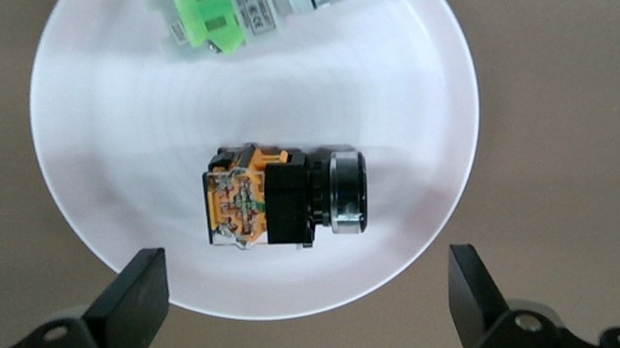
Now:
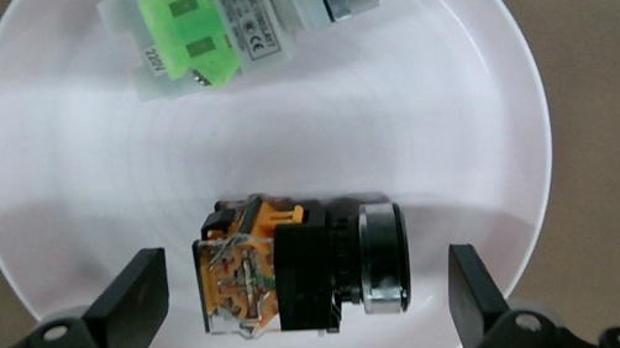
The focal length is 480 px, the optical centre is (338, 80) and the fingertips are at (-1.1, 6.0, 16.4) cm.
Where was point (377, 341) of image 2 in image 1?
[341, 256]
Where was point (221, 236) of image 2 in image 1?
[224, 170]
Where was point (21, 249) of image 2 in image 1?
[66, 181]
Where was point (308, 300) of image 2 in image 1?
[289, 220]
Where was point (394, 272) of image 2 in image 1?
[355, 200]
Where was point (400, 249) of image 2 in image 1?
[361, 184]
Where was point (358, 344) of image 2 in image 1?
[327, 259]
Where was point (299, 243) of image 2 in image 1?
[284, 177]
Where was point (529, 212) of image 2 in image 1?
[460, 165]
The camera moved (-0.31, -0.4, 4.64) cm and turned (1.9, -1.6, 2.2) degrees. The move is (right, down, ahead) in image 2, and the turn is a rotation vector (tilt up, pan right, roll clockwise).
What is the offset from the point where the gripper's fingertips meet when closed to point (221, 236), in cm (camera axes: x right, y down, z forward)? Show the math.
Match in image 1: (224, 170)
Lens distortion: small
Without the rotation = (224, 170) rotated by (-1.9, 1.6, -2.2) degrees = (241, 190)
Shift in y = 190 - 236 = -46 px
Pixels from centre = 190 - 80 = 110 px
Depth = (focal length · move down - pixels from centre · move ahead) / shift = (480 · (-0.4) - 110 · 4.64) / (-46) = (-192 - 510.4) / (-46) = -702.4 / (-46) = 15.3 cm
Right of the camera = (x - centre x) · depth / focal length = (221 - 338) · 15.3 / 480 = -3.7 cm
Down from the camera = (y - centre y) · depth / focal length = (236 - 80) · 15.3 / 480 = 5.0 cm
Offset = (right, down, depth) - fingertips = (-3.7, 5.0, 15.3) - (-1.1, 6.0, 16.4) = (-2.6, -1.0, -1.1) cm
Would closing now pinch that exact spot? maybe
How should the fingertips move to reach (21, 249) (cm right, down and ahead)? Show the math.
Match in image 1: (66, 181)
Lens distortion: small
Without the rotation = (66, 181) rotated by (-1.9, 1.6, -2.2) degrees = (86, 206)
Shift in x = 86 - 21 = 65 px
Pixels from centre = 86 - 338 = -252 px
Depth = (focal length · move right - pixels from centre · move ahead) / shift = (480 · (-0.31) - (-252) · 4.64) / 65 = (-148.8 - (-1169.28)) / 65 = 1020.48 / 65 = 15.7 cm
Right of the camera ≈ -10.5 cm
Down from the camera ≈ 5.6 cm
Offset = (right, down, depth) - fingertips = (-10.5, 5.6, 15.7) - (-1.1, 6.0, 16.4) = (-9.4, -0.4, -0.7) cm
Would closing now pinch that exact spot? no
